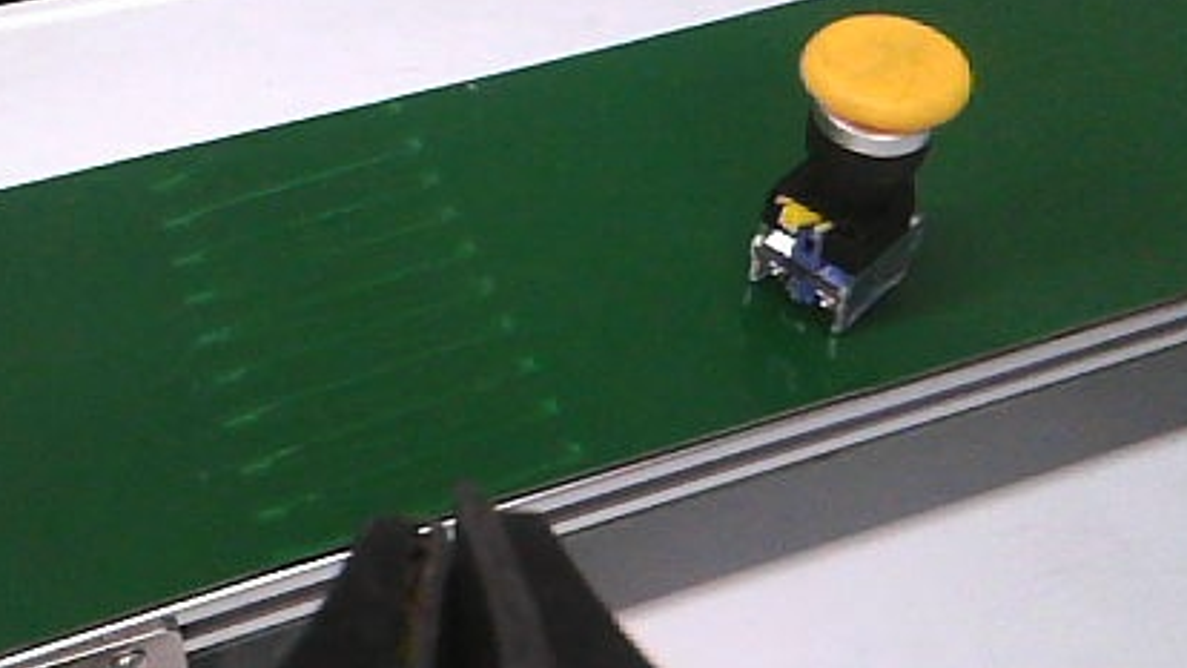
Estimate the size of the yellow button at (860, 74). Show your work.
Real size ≈ 3.6 cm
Edge pixels: (801, 74), (970, 74)
Size in pixels = 970 − 801 = 169 px
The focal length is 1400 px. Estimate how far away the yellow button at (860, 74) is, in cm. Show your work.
Depth = focal length × real size / size in pixels = 1400 × 3.6 / 169 = 29.8 cm
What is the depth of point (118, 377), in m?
0.360
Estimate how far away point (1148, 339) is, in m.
0.377
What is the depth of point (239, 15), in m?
0.567
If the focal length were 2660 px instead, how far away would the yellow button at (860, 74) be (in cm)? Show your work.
Depth = focal length × real size / size in pixels = 2660 × 3.6 / 169 = 56.7 cm
